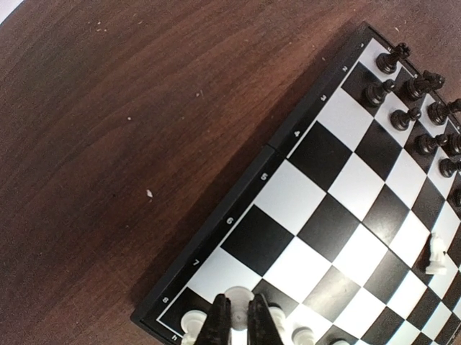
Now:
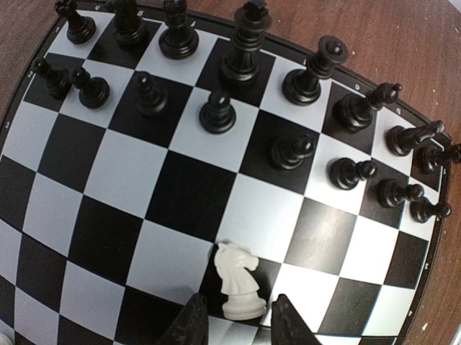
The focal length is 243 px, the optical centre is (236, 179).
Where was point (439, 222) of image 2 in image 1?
out of view
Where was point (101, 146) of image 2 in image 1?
[399, 158]
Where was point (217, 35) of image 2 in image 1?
[448, 117]
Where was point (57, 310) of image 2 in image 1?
[331, 261]
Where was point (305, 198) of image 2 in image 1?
[460, 223]
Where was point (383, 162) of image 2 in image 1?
out of view
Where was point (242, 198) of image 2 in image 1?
[444, 214]
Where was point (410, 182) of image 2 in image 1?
out of view
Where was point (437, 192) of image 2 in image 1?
out of view
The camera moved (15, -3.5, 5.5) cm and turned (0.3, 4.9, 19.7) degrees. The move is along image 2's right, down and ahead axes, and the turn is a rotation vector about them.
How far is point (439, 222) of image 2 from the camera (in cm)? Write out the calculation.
In image 1: out of view, so can't triangulate
Depth: about 11.7 cm
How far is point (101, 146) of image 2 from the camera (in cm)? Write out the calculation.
In image 1: (399, 158)
Lens distortion: too large to triangulate
Depth: about 9.8 cm
